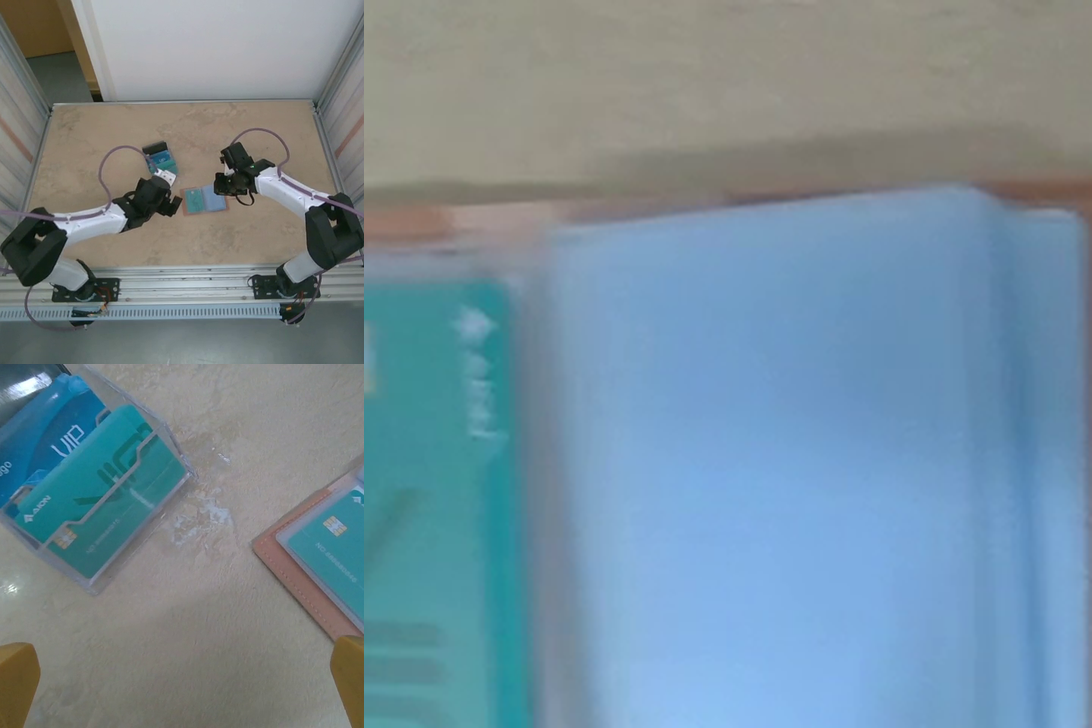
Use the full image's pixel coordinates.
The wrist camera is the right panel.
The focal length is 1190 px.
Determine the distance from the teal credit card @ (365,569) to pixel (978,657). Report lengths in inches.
Approx. 3.6 in.
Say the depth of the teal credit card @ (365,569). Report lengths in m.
Approx. 0.177 m.
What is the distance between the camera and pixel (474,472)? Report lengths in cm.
Approx. 17.0 cm.
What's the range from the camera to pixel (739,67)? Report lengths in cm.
Approx. 16.4 cm.
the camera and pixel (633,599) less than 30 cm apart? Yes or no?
Yes.
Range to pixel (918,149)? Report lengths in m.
Approx. 0.156 m.
